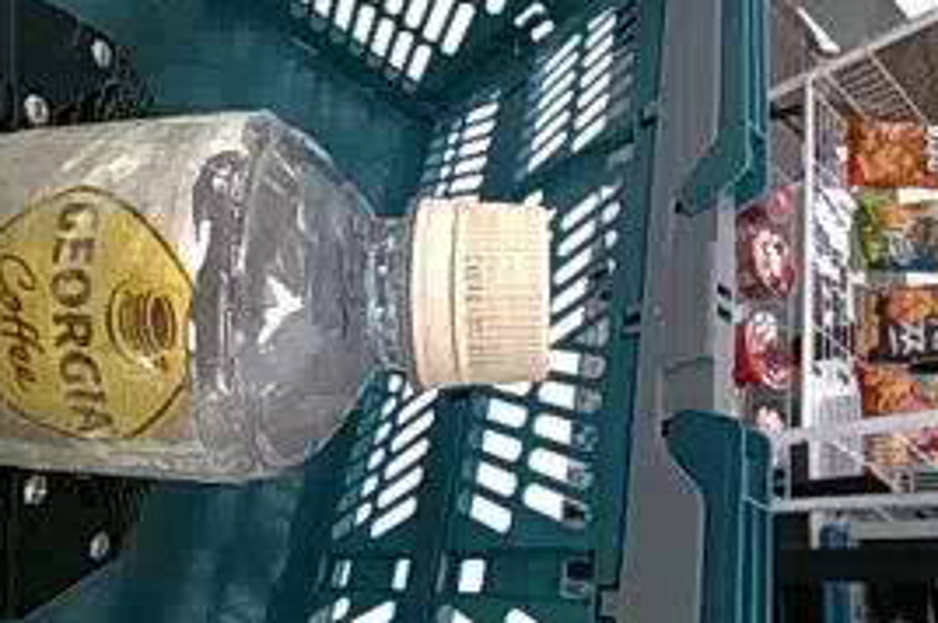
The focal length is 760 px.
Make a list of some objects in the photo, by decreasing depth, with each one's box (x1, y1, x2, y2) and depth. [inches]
red snack bag: [735, 186, 794, 234], 59.1 in
red snack bag: [735, 224, 798, 301], 55.8 in
red snack bag: [735, 312, 794, 392], 53.3 in

